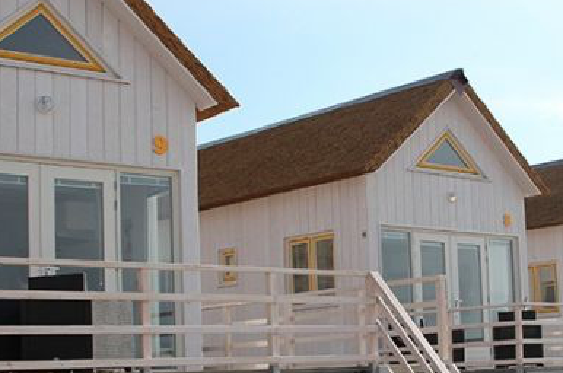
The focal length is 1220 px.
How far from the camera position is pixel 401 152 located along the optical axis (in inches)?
826

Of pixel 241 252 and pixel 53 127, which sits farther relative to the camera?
pixel 241 252

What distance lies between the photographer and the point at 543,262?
27011mm

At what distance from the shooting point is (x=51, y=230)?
1430cm

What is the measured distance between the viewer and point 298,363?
1427 cm

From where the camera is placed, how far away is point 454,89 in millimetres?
21773

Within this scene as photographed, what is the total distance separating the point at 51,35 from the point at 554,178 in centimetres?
1710

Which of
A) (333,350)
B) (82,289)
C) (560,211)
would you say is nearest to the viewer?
(82,289)

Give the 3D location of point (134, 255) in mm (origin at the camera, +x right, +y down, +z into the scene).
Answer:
(-1773, 841, 14882)

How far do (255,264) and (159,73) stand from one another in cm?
737

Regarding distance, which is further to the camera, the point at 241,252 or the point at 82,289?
the point at 241,252

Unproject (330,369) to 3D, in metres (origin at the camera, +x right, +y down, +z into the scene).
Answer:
(0.56, 2.12, 14.08)

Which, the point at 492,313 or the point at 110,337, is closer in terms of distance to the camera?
the point at 110,337

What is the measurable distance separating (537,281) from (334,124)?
269 inches

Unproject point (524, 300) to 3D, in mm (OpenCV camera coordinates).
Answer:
(4541, 2136, 22650)

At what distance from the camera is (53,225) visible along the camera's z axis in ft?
47.0

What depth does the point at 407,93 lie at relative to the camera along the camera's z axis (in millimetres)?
22382

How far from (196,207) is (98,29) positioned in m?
2.47

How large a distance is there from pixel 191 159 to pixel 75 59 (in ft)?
6.28

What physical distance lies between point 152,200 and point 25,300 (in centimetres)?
365

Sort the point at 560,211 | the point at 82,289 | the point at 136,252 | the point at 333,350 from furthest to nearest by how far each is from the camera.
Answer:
the point at 560,211, the point at 333,350, the point at 136,252, the point at 82,289

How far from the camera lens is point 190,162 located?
1560cm

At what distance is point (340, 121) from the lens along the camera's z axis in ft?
76.3
